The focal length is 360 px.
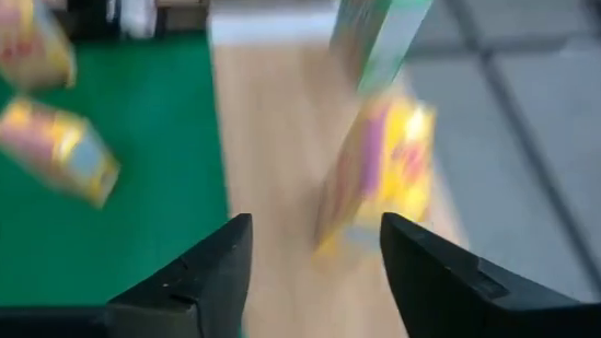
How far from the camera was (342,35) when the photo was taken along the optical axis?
359 millimetres

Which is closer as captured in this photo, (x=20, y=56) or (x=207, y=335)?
(x=207, y=335)

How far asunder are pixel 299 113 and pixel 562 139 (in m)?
1.783

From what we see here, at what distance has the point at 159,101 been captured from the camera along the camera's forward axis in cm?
51.0

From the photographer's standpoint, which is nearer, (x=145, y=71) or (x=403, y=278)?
(x=403, y=278)

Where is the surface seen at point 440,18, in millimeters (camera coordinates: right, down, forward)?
(746, -805, 1930)

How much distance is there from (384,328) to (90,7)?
544 mm

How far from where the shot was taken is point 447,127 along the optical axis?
1609mm

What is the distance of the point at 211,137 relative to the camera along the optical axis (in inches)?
19.54

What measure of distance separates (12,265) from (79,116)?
0.666ft

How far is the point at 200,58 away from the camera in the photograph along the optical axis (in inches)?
21.68

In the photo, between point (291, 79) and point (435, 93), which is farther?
point (435, 93)

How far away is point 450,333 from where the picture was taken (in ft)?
0.232

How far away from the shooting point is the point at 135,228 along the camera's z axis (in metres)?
0.430

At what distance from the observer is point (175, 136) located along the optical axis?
490 millimetres

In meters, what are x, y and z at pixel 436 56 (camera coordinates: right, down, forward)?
(0.671, -0.558, 1.795)

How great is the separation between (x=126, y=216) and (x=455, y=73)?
1.724 m

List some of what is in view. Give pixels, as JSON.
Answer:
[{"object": "yellow box", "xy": [381, 174]}]
